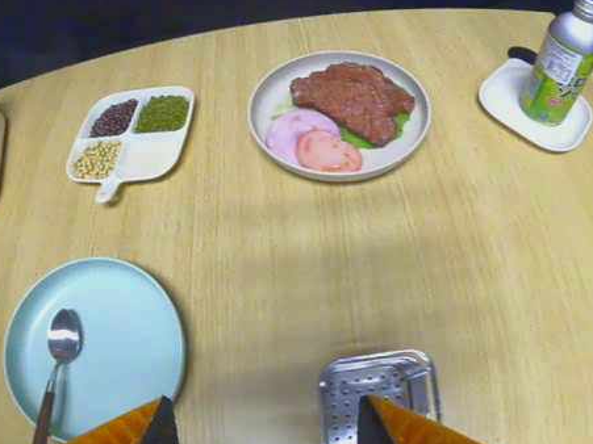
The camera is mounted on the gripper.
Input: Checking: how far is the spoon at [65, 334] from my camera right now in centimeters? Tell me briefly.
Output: About 37.4 centimetres from the camera.
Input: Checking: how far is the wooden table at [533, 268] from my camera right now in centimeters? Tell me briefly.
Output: About 37.0 centimetres from the camera.
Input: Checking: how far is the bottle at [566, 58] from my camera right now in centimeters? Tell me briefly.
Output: About 36.5 centimetres from the camera.
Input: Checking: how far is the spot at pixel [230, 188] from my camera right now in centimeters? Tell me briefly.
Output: About 46.1 centimetres from the camera.
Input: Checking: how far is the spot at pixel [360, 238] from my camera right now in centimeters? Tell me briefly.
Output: About 41.0 centimetres from the camera.
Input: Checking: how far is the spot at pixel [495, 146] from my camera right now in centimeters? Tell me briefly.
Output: About 45.3 centimetres from the camera.
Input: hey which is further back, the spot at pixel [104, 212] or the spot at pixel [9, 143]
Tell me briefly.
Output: That would be the spot at pixel [9, 143].
